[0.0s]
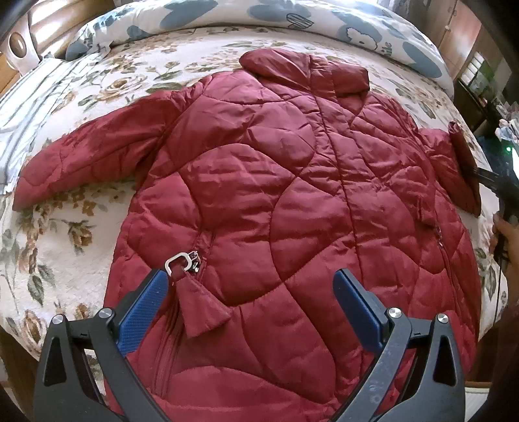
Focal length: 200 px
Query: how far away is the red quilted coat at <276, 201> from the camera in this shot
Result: 18.4 centimetres.
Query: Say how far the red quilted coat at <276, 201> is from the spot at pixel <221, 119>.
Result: 11.2 centimetres.
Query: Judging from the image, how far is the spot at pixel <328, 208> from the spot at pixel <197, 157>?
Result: 14.2 centimetres.
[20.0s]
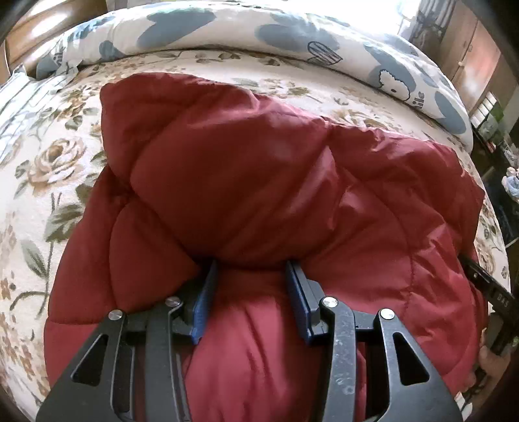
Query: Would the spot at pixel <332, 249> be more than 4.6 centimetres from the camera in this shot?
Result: Yep.
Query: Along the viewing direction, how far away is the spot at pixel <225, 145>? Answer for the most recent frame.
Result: 8.3 centimetres.
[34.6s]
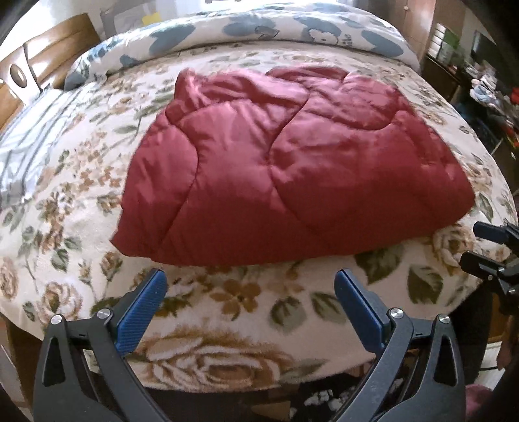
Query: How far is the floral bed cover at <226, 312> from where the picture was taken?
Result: 18.4 centimetres.
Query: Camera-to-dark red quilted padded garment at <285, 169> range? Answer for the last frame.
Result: 16.0 centimetres.
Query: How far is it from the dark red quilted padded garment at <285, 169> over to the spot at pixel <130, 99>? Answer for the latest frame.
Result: 56.1 centimetres.
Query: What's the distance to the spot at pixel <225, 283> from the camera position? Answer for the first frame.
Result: 15.3 centimetres.
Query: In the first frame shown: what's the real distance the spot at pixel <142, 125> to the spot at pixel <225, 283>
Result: 19.3 centimetres.
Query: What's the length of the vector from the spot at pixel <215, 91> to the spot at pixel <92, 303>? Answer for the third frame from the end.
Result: 30.3 centimetres.
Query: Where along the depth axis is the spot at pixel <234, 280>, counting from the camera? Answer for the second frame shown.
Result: 10.7 centimetres.
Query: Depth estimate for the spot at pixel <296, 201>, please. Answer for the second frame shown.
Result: 9.7 centimetres.
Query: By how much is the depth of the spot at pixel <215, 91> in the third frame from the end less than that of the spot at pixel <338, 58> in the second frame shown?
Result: 16.7 centimetres.
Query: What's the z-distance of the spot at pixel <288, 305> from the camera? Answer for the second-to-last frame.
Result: 9.6 centimetres.
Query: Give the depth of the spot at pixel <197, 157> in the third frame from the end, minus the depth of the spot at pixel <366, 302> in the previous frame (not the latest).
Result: 10.3 centimetres.
